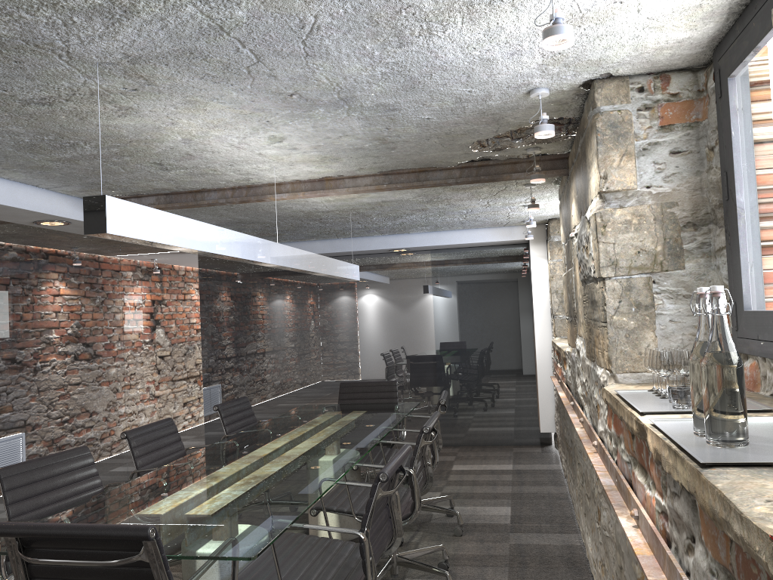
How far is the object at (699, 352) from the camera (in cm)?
135.8
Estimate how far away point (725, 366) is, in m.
1.23
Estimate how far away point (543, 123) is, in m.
2.44
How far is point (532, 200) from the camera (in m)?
4.28
